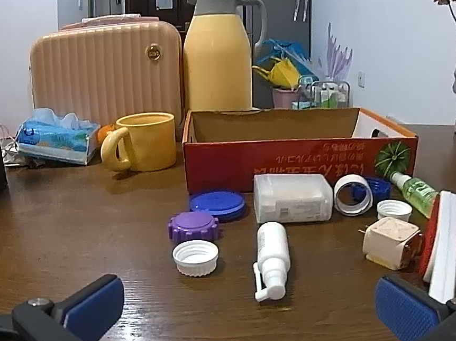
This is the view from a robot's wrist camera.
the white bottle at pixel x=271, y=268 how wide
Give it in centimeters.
2.9 cm
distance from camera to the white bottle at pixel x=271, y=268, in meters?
0.318 m
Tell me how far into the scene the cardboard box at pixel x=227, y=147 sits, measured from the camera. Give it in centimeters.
49.6 cm
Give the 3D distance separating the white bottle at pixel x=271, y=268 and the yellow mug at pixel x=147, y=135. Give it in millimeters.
351 mm
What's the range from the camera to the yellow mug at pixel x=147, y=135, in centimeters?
58.7 cm
